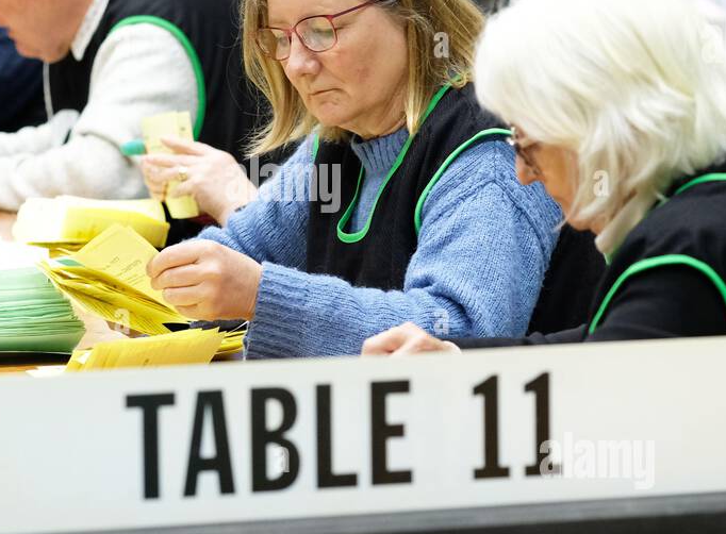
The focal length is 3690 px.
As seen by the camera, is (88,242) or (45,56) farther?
(45,56)

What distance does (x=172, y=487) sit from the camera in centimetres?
344

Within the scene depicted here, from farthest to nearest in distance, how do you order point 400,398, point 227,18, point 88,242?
point 227,18 > point 88,242 > point 400,398

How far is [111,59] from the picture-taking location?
6.83 m

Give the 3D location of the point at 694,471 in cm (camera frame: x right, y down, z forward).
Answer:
(32, 20, 362)

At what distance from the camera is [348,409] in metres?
3.47

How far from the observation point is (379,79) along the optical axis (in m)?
5.02

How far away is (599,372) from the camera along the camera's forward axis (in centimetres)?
352

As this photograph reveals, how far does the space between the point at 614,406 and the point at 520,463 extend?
0.11 meters

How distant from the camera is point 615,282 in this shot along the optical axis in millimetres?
3862

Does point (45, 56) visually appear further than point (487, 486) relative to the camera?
Yes

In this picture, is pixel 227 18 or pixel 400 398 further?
pixel 227 18

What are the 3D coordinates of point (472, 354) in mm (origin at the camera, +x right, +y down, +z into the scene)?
(104, 84, 3517)

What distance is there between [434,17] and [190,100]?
1860mm

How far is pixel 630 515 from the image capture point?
357 centimetres

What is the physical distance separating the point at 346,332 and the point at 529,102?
0.78m

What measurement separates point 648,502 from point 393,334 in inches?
19.4

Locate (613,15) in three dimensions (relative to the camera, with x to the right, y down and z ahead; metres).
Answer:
(0.26, -0.26, 3.86)

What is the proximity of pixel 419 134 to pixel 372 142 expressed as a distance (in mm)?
166

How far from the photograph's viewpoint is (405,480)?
11.6ft

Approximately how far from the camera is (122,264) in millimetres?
4953

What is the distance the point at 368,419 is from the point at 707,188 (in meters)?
0.59

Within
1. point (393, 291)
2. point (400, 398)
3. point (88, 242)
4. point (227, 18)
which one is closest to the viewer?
point (400, 398)
